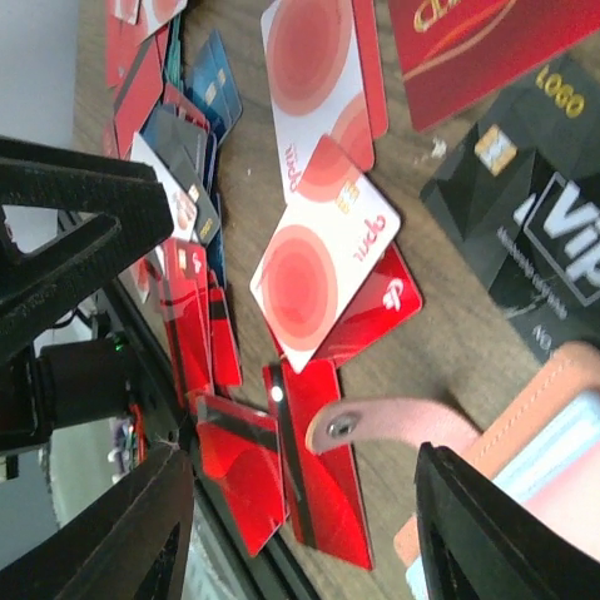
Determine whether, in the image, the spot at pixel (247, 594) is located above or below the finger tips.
Below.
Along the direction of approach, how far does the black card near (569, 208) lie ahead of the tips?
4.8 cm.
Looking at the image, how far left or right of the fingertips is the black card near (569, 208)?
Right: 6.6 cm.
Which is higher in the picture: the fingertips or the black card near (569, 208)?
The black card near (569, 208).
